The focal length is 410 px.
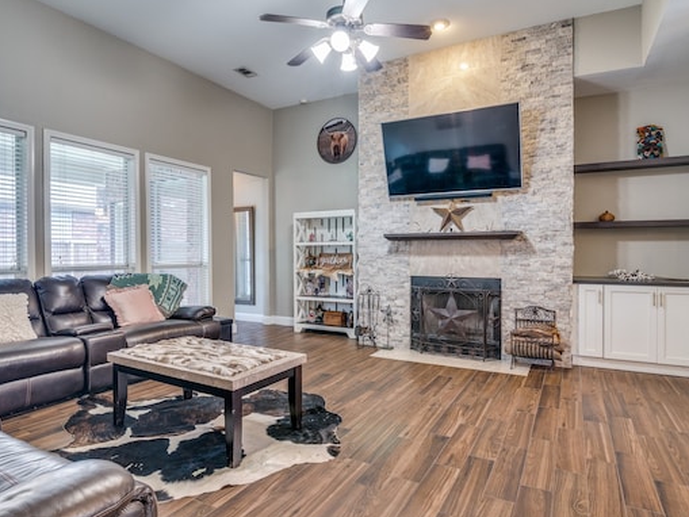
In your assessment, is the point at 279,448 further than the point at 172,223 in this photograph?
No

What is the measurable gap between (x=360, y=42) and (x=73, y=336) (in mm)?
3423

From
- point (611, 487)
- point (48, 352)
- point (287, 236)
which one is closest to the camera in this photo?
point (611, 487)

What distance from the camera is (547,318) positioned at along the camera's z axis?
14.0ft

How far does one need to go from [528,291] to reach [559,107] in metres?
1.97

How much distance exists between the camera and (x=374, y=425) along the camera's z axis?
2.82 metres

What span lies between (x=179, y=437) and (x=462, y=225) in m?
3.53

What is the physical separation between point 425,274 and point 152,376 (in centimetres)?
326

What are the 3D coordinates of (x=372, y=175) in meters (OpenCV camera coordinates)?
(0.38, -1.08, 5.29)

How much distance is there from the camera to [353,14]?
3170 millimetres

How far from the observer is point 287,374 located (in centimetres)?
261

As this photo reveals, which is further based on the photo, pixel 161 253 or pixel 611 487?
pixel 161 253

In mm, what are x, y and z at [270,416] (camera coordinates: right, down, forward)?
(-533, 1143, 2999)

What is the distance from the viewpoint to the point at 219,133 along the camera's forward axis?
19.7 feet

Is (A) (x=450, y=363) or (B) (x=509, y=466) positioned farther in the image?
(A) (x=450, y=363)

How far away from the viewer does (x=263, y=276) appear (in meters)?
7.08

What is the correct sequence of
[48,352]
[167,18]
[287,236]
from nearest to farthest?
[48,352], [167,18], [287,236]

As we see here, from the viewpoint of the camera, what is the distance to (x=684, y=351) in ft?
12.2

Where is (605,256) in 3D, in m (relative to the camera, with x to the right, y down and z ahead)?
(3.00, -0.02, 4.54)

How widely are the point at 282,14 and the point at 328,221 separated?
114 inches

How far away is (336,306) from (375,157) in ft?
7.61

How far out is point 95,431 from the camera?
2.79 meters

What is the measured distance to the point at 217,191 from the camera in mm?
5973
